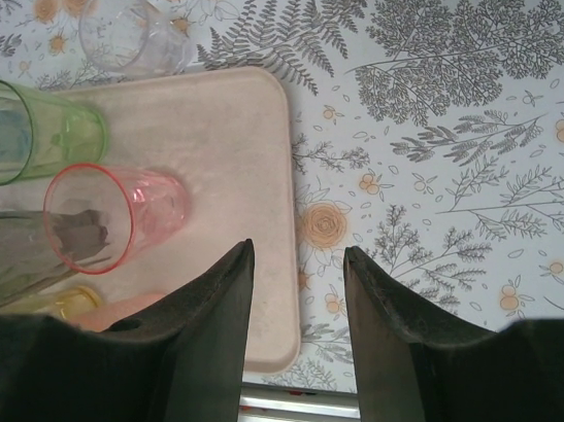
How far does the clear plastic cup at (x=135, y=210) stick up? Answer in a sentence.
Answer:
In this pose, the height of the clear plastic cup at (x=135, y=210) is 89 mm.
